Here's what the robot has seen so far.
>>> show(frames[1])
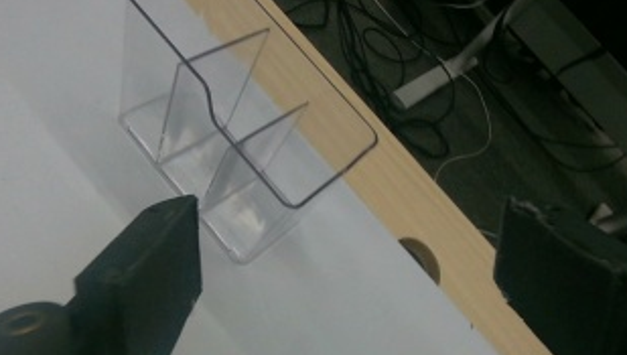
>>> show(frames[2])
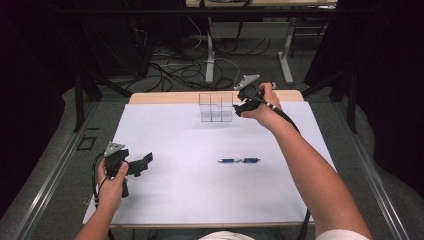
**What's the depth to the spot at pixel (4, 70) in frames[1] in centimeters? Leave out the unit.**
27.0

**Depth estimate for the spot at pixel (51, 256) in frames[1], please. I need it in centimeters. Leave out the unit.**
23.3

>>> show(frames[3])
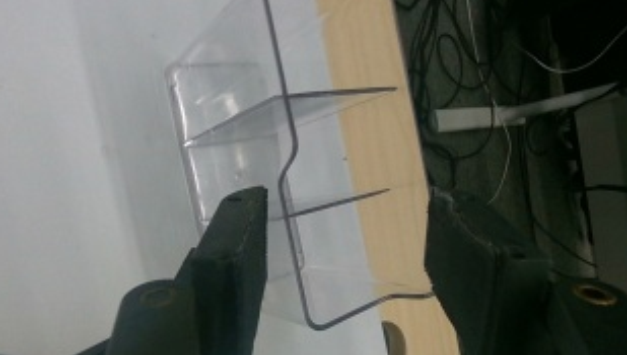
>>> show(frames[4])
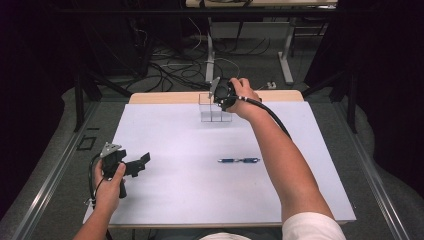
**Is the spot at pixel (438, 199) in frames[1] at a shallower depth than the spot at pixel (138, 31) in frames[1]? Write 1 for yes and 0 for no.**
0

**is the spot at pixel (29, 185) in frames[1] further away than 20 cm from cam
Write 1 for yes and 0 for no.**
1

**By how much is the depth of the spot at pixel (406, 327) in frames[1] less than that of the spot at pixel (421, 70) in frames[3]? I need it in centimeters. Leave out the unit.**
108.5

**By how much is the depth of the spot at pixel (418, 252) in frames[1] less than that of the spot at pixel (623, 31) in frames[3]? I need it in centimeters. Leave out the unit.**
113.2

